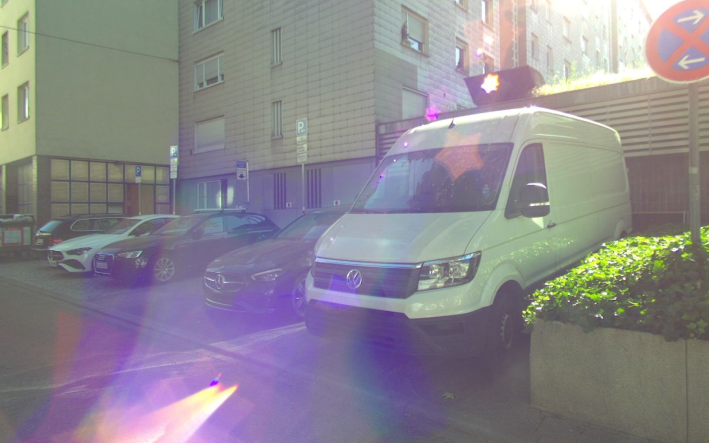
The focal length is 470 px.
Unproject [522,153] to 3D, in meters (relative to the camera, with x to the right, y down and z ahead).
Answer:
(1.63, -0.64, 4.55)

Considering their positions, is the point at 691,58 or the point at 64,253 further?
the point at 64,253

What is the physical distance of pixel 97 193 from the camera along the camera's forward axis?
20.0 metres

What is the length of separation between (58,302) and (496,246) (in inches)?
318

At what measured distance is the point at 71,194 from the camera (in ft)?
63.1

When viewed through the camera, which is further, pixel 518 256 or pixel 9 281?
pixel 9 281

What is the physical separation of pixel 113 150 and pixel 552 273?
20136mm

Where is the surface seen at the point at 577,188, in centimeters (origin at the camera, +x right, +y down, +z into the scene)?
(275, -40, 577)

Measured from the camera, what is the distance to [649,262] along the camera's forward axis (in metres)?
3.61

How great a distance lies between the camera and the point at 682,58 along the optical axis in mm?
3397

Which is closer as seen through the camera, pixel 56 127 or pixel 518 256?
pixel 518 256

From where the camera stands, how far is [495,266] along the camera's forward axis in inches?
156

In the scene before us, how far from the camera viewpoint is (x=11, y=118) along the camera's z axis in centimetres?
1993

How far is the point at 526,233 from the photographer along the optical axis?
176 inches

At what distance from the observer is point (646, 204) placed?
11.0m

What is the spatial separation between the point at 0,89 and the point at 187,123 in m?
8.48

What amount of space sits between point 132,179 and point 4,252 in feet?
23.1

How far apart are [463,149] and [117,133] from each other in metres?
19.4

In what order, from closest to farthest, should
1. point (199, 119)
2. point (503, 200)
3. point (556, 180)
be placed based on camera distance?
point (503, 200) → point (556, 180) → point (199, 119)

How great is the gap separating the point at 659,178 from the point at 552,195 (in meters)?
8.38

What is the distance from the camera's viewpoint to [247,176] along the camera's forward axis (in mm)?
18239

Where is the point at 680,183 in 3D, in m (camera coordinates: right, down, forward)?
(7.33, -0.85, 10.58)

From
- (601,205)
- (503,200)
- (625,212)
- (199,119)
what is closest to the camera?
(503,200)
